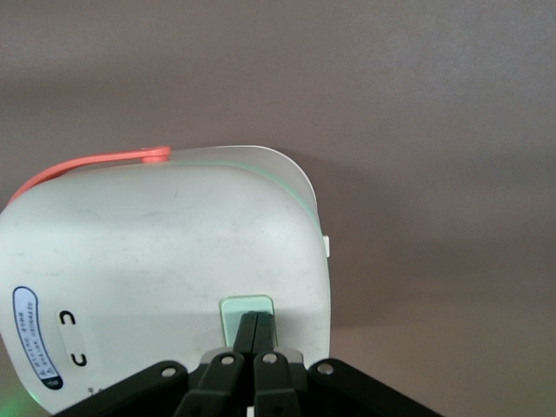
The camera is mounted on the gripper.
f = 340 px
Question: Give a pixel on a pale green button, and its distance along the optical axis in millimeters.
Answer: <247, 303>, 161mm

